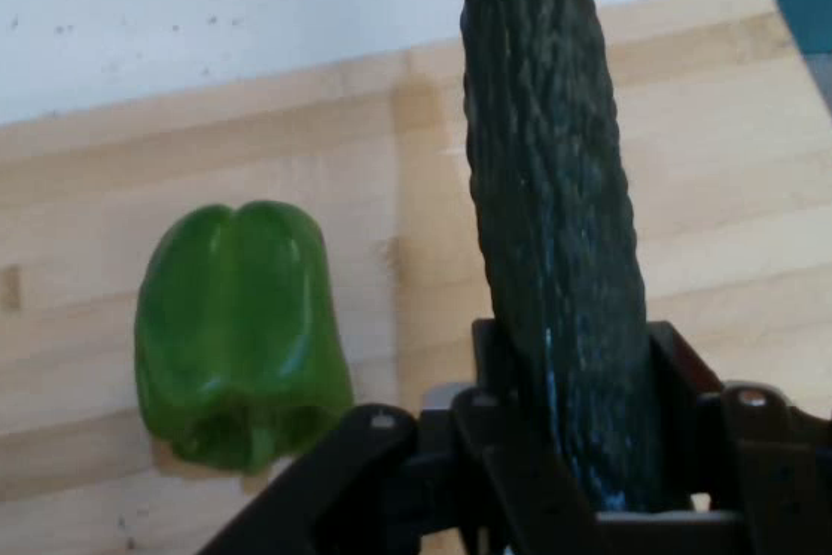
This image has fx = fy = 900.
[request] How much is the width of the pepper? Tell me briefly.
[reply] The physical width of the pepper comes out to 6.3 centimeters.
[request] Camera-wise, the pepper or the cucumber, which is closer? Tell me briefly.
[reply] For the pepper versus the cucumber, closer to the camera is the cucumber.
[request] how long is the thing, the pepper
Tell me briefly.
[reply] Physically, the pepper is about 9.0 centimeters in length.
